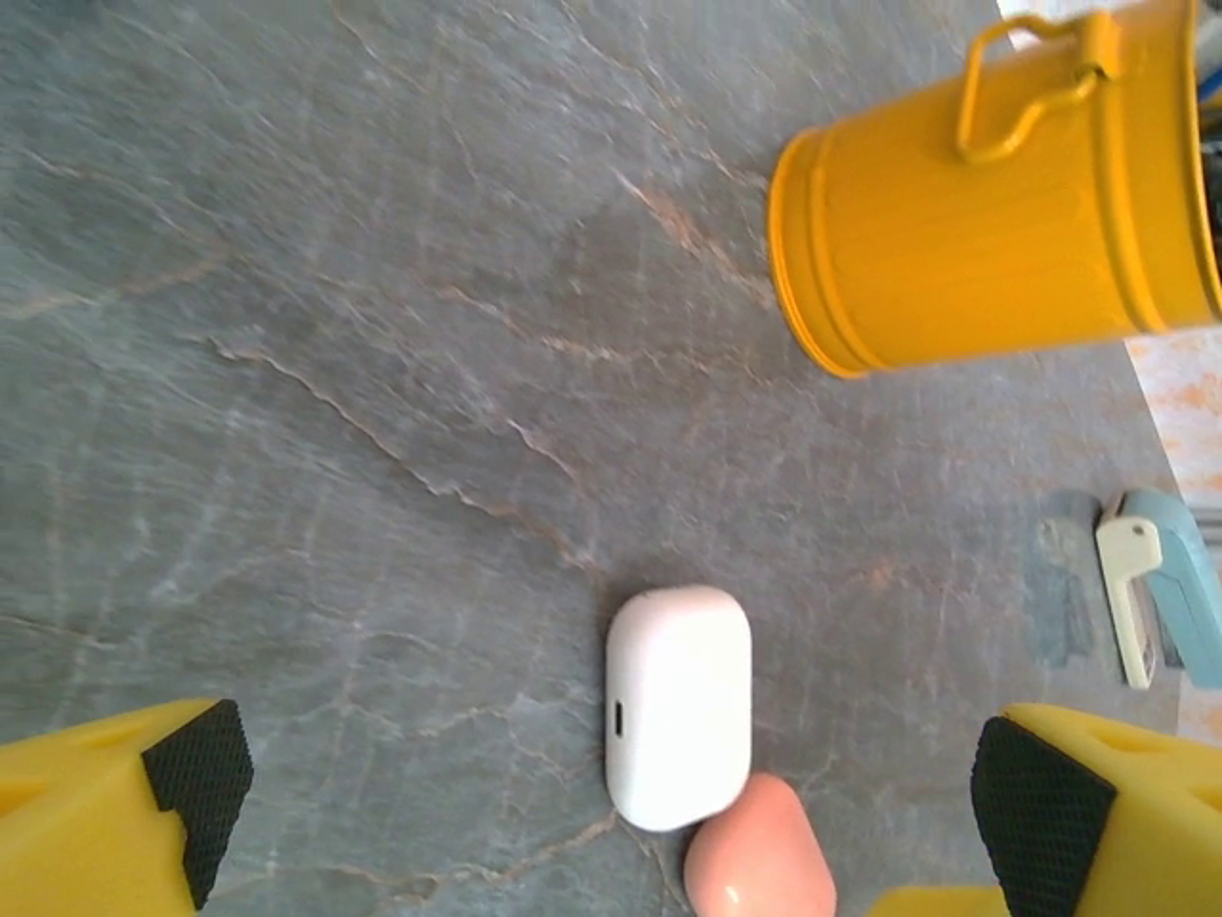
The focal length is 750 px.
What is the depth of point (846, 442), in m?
0.282
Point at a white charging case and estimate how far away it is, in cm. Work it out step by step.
Pixel: (680, 640)
Edges: (678, 589), (678, 828)
Size in pixels = 828 - 589 = 239 px
Real size ≈ 5.8 cm
Depth = focal length * real size / size in pixels = 750 * 5.8 / 239 = 18.2 cm
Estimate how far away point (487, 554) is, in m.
0.171
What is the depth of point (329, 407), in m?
0.147
